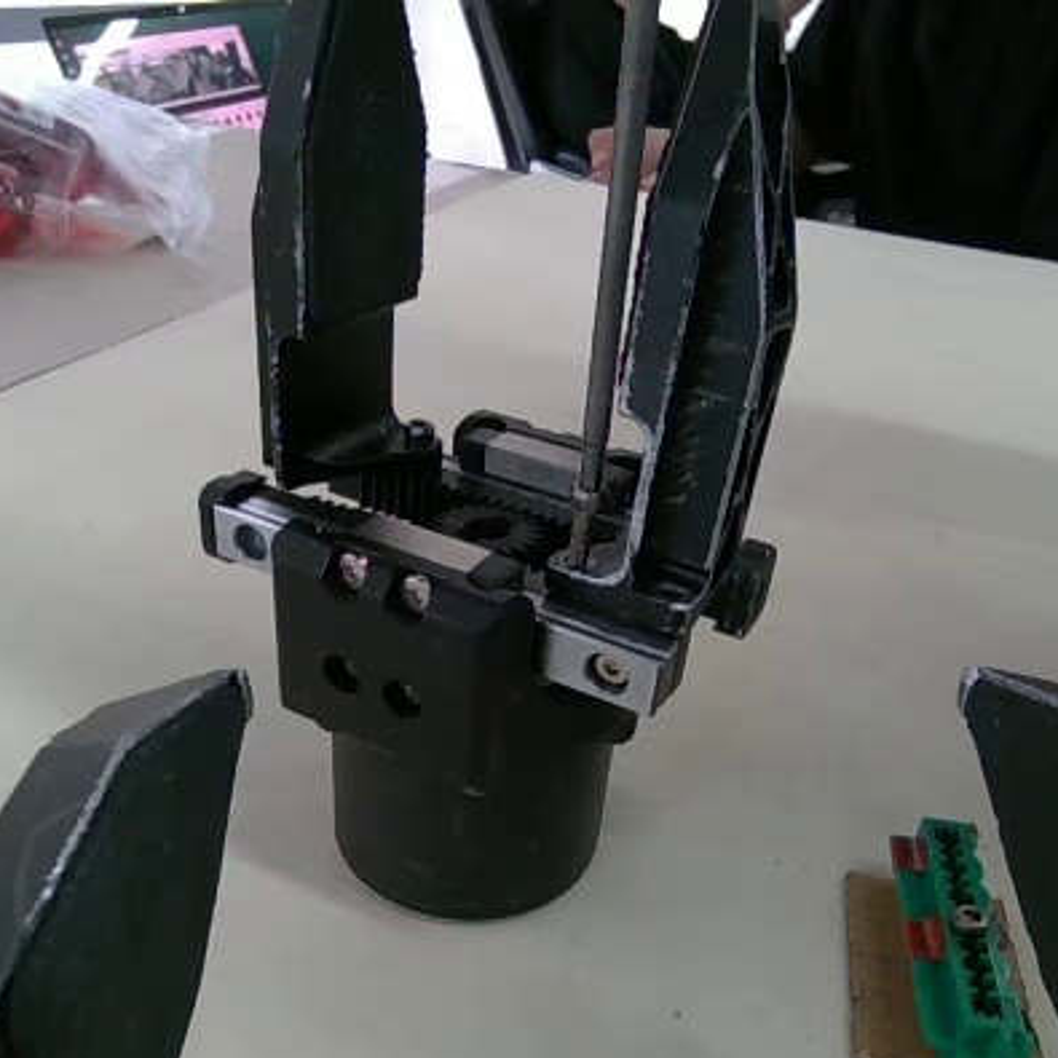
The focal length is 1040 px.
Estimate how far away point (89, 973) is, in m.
0.07
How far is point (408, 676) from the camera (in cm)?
13.4
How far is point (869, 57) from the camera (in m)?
0.88
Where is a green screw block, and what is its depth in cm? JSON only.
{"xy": [976, 1029], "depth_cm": 14.2}
